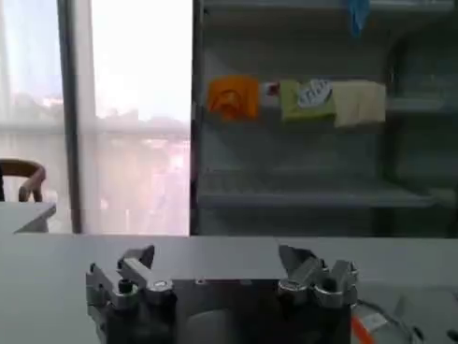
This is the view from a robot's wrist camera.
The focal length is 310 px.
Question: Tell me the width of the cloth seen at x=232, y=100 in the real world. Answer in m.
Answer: The cloth seen at x=232, y=100: about 0.178 m.

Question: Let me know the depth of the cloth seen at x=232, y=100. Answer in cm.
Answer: Its depth is about 107.4 cm.

